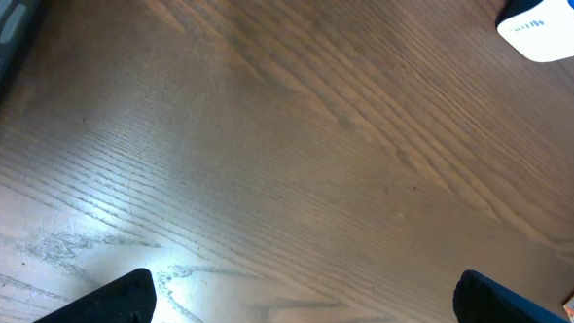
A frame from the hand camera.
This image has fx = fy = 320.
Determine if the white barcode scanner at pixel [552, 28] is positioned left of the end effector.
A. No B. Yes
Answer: A. No
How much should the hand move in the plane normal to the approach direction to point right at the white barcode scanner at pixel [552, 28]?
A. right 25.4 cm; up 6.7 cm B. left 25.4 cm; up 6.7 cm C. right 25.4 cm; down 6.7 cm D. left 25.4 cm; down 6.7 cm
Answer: A. right 25.4 cm; up 6.7 cm
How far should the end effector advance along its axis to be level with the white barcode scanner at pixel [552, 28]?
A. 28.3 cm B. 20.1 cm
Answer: A. 28.3 cm
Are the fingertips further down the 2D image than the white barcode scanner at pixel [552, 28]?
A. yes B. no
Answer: A. yes
